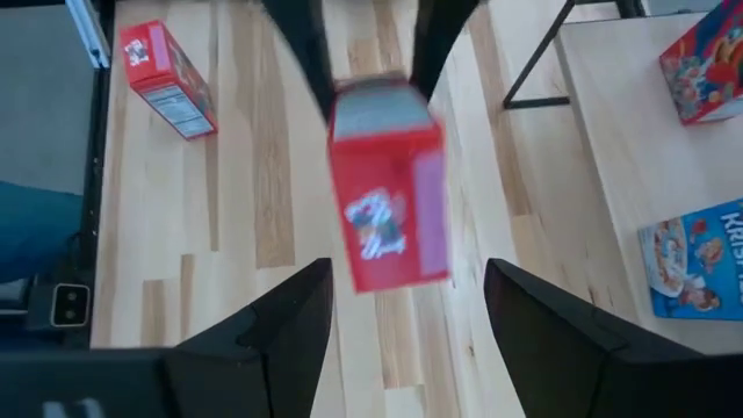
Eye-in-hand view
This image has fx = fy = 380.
How much should the end effector move right or left, up or down, and forward or back to get to the red box at column 386, row 143 (centimeters)? Answer in JSON. Count right and up and forward as positive.
Answer:
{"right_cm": -0.7, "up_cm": 3.3, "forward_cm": 3.0}
Determine the left-right offset of the blue cereal box at column 690, row 244 from the fingertips. Give it in centimeters. Answer in JSON. Positive means right.
Answer:
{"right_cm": 20.8}
How far is the blue cereal box at column 690, row 244 in front of your fingers, counting only the gripper's forward direction (centimeters)? Answer in JSON.
Answer:
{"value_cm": 13.8}
